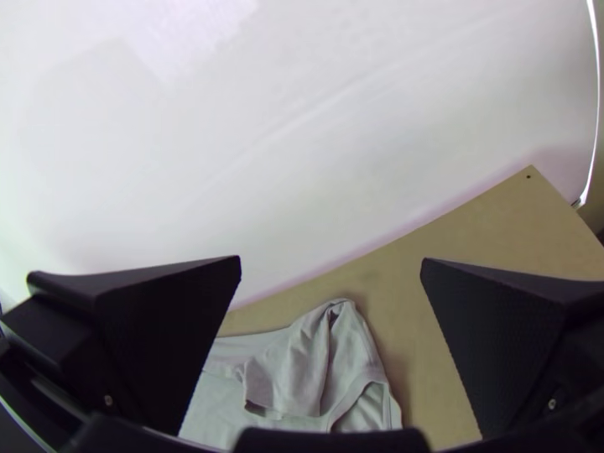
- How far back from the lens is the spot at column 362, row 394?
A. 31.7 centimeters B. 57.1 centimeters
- A
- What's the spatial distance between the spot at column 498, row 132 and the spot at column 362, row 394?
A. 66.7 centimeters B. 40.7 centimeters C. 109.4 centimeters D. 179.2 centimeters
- B
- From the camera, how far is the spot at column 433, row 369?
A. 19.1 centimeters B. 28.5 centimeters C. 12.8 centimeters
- B
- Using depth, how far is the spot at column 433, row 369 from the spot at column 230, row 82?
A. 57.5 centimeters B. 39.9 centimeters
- B
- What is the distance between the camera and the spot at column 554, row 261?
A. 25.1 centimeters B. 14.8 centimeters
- A
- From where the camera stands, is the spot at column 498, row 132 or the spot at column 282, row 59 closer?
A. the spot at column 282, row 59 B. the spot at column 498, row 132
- A
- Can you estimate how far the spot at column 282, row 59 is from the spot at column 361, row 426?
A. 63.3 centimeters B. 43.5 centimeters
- B
